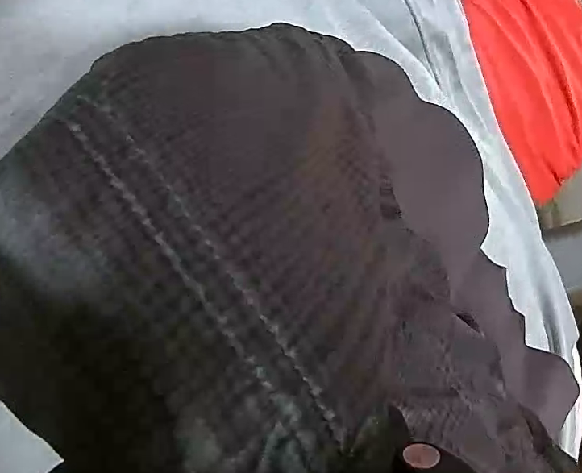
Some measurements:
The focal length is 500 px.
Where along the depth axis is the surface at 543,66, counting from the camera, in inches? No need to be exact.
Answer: 31 inches
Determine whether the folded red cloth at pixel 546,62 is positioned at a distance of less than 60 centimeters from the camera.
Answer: No
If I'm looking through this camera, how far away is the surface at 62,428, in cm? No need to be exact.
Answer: 7 centimeters
